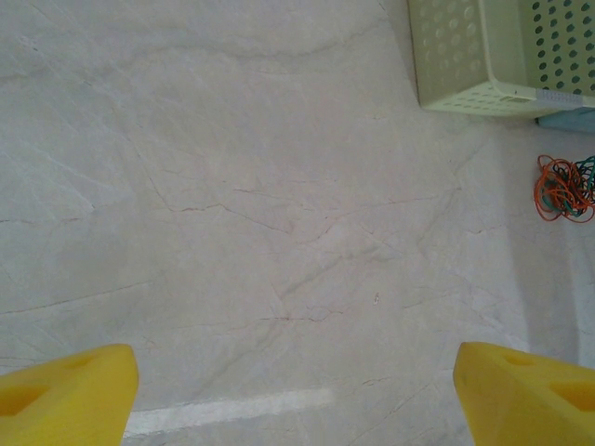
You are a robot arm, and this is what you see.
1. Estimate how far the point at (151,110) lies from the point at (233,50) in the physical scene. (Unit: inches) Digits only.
3.2
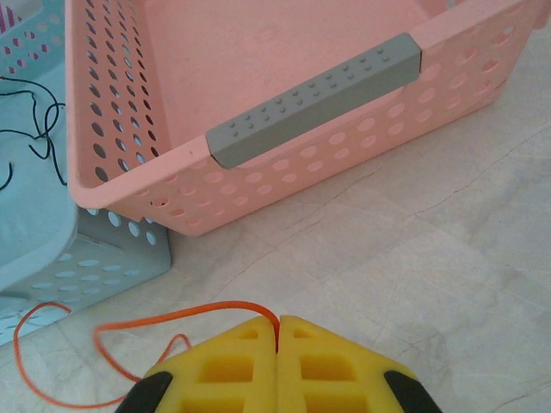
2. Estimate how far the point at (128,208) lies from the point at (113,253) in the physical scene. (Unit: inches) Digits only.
1.1
